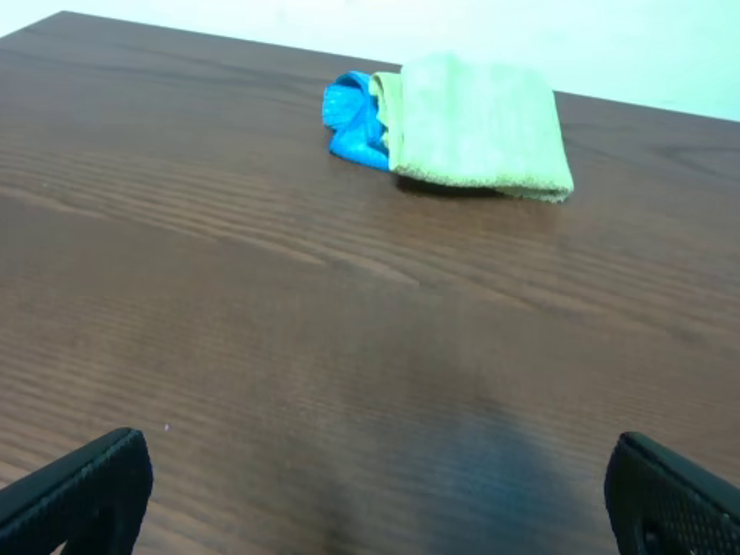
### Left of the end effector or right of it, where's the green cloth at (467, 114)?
Right.

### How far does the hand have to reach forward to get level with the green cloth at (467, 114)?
Approximately 32.7 cm.

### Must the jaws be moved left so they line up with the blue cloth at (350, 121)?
Yes.

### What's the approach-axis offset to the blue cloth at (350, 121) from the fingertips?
Approximately 36.8 cm.

